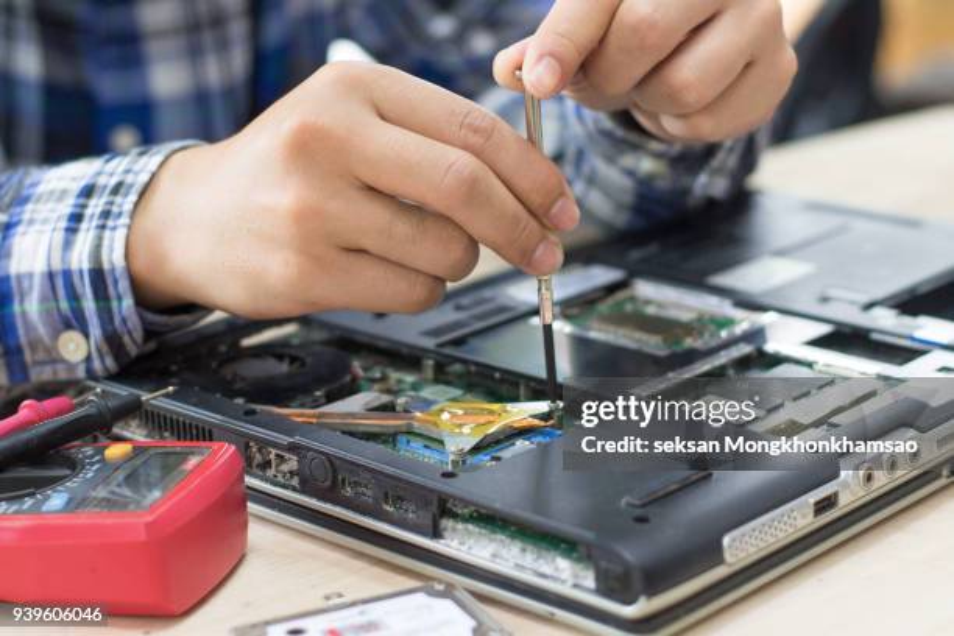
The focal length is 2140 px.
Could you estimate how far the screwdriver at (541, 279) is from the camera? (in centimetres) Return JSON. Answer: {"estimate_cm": 89.7}
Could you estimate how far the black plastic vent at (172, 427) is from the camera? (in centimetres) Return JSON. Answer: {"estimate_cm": 90.2}
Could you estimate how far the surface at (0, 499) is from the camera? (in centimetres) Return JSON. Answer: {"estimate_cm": 80.7}
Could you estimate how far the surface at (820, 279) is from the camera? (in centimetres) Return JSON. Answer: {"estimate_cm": 102.8}
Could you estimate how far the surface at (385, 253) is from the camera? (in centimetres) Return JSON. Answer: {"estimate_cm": 89.9}
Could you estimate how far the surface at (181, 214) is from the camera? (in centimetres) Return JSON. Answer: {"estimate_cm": 96.2}
